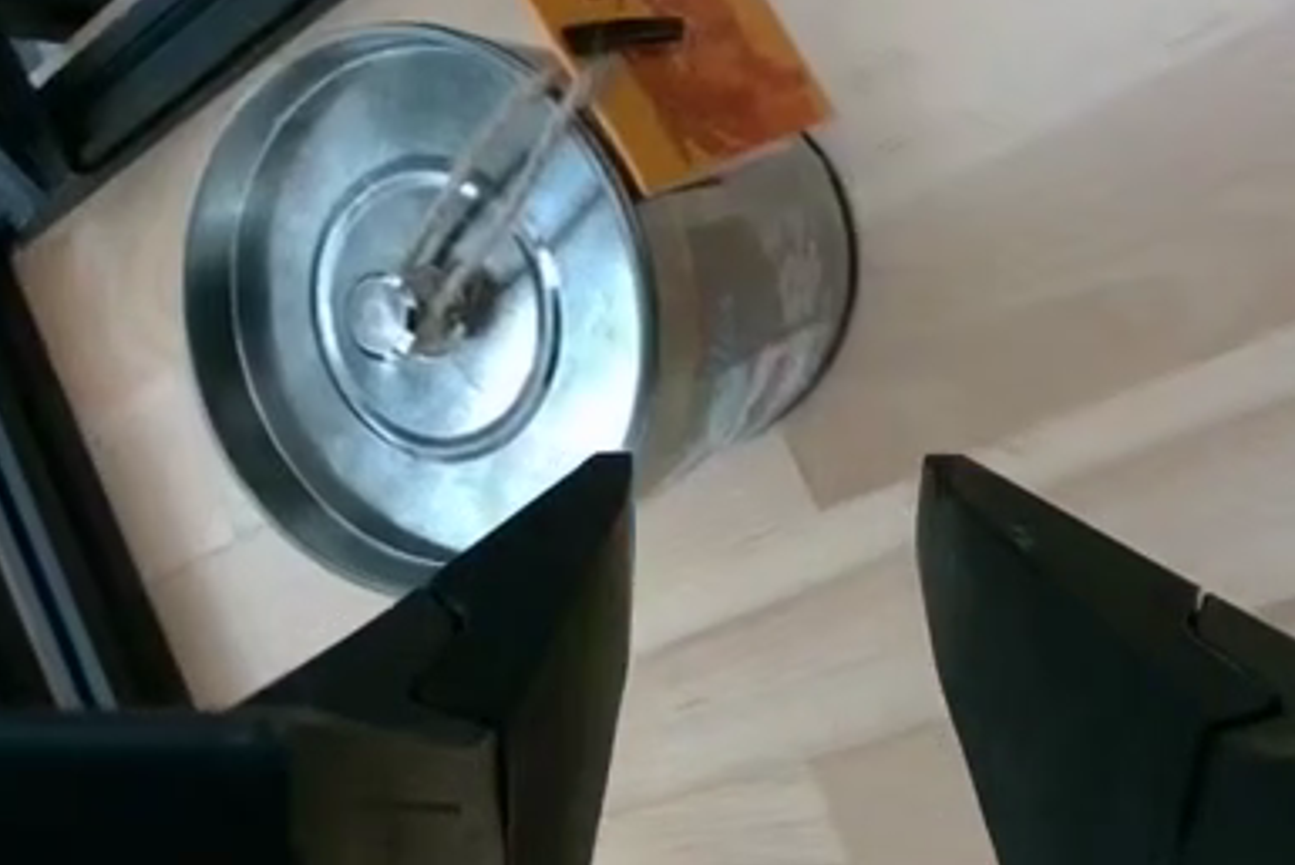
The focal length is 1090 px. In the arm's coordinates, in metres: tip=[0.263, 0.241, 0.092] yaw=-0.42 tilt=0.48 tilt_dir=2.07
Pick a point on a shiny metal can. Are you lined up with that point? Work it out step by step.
Shiny metal can: at (469, 301)
Where the gripper would land: (940, 377)
Gap right in the image: about -0.052 m
Gap up in the image: about 0.017 m
Image right, in the arm's axes = (cos(yaw), sin(yaw)) = (cos(-0.42), sin(-0.42)) = (0.913, -0.408)
Image up, in the arm's axes = (-sin(yaw), cos(yaw)) = (0.408, 0.913)
Move = gap right * image right + gap up * image up = -0.052 * (0.913, -0.408) + 0.017 * (0.408, 0.913) = (-0.041, 0.037) m
New position = tip + move = (0.263, 0.241) + (-0.041, 0.037) = (0.222, 0.278) m
Distance to move = sqrt((-0.041)^2 + 0.037^2) = 0.055 m
Lined up (within 0.02 m)? 0.055 >= 0.02, so no
